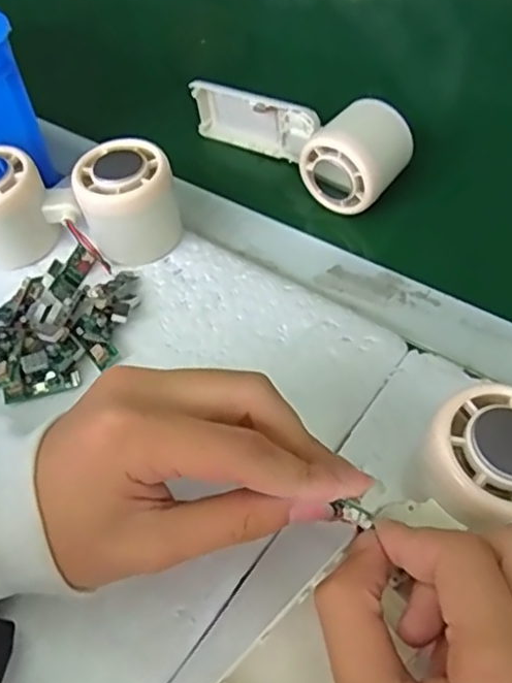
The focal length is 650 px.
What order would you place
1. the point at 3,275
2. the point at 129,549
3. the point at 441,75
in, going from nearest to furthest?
the point at 129,549 < the point at 3,275 < the point at 441,75

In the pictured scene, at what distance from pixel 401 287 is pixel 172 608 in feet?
0.70

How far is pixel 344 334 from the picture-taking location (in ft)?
1.17

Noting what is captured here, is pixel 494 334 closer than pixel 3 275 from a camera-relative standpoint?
Yes

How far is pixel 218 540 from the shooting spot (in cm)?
24.1

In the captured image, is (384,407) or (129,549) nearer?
(129,549)

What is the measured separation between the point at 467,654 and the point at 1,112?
0.38 meters

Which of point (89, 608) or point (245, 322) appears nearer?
point (89, 608)

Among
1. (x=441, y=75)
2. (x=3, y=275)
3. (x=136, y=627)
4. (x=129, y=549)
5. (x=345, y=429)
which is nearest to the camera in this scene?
(x=129, y=549)

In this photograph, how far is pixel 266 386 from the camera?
246mm

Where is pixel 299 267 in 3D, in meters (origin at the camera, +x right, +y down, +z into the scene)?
(0.027, -0.046, 0.403)

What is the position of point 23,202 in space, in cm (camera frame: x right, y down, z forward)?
(-13.6, -8.1, 38.1)

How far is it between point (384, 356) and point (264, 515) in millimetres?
136

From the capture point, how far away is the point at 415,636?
0.21m

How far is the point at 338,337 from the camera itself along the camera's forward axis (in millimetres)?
355

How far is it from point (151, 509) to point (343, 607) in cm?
7.4

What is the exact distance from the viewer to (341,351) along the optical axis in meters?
0.35

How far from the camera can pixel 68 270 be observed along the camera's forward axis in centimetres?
39.5

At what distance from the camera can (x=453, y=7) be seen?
2.508 feet

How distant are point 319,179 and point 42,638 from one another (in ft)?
0.99

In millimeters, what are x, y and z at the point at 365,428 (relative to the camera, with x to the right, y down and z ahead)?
(54, 43, 325)

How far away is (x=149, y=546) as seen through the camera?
23.7 cm
